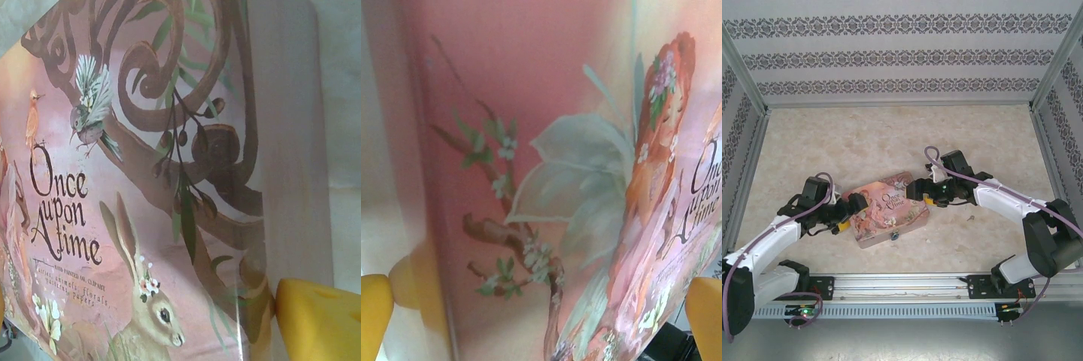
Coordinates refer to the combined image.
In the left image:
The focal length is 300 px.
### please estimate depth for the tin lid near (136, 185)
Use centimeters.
roughly 9.9 cm

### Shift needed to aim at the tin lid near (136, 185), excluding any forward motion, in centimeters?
0.0 cm left, 2.8 cm up

